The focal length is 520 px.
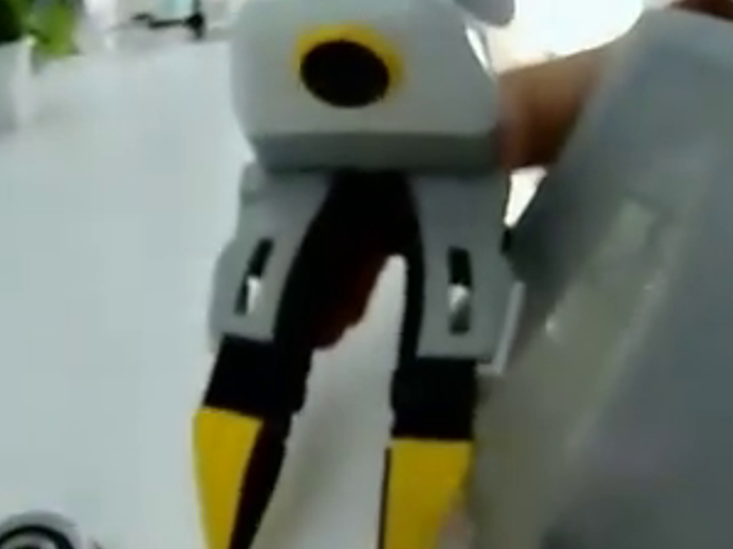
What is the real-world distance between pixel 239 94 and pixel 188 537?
0.443 feet

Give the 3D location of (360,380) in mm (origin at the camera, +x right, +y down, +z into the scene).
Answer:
(-2, 45, 219)

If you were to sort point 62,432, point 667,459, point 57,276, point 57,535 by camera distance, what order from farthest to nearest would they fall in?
point 57,276 → point 62,432 → point 667,459 → point 57,535

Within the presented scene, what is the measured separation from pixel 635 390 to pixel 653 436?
0.019m

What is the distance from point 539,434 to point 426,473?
8.4cm

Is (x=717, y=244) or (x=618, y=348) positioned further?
(x=618, y=348)

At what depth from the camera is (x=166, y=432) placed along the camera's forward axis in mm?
179

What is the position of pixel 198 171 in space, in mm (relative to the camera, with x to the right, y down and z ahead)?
(-144, -93, 436)

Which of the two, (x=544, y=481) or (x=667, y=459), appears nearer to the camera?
(x=667, y=459)

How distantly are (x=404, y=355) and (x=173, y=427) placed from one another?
10.0cm

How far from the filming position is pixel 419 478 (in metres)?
0.123

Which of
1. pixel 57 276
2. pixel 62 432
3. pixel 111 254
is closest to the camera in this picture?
pixel 62 432

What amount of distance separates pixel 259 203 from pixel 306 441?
0.288 feet

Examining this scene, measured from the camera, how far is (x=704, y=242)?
0.516ft

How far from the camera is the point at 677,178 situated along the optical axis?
0.176m

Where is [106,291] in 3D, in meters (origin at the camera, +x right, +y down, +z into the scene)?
(-0.140, 0.007, 0.259)

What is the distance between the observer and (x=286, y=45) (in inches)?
4.85

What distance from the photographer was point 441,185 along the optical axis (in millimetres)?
160

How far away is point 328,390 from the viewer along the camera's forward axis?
210 millimetres

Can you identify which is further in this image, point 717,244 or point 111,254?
point 111,254

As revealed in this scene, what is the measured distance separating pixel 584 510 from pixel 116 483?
0.525 ft

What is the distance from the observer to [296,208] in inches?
6.42

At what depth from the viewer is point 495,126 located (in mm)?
143
